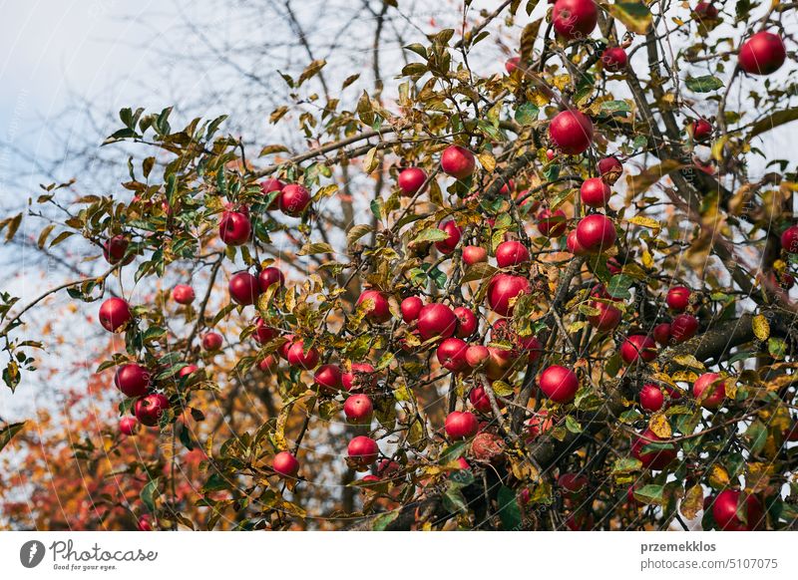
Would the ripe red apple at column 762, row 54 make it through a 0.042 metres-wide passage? No
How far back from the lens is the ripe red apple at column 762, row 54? About 1.57 metres
